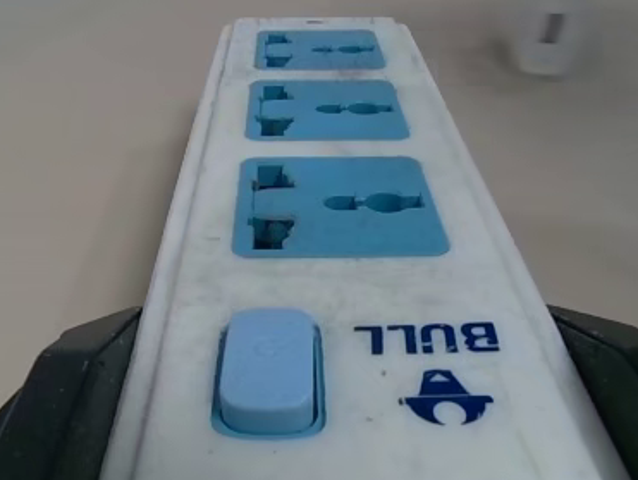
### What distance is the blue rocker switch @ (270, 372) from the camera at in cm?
7.6 cm.

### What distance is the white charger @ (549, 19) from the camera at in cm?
26.9 cm.

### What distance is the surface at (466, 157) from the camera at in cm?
13.7 cm.

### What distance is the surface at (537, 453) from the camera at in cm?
7.2 cm.

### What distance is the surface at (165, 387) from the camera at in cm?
7.7 cm.

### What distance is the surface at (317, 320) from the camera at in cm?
8.9 cm.

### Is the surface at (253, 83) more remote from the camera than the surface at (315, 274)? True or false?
True.

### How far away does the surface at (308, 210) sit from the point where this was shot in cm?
11.6 cm.

